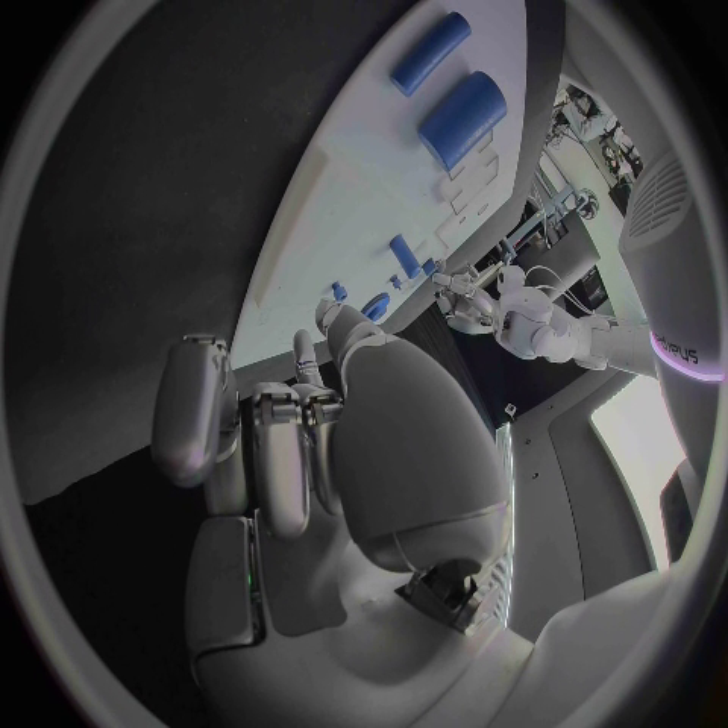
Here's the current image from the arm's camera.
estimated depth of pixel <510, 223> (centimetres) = 46.6
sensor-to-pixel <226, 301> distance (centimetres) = 13.6
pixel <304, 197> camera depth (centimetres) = 9.4
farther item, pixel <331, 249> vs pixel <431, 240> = pixel <431, 240>
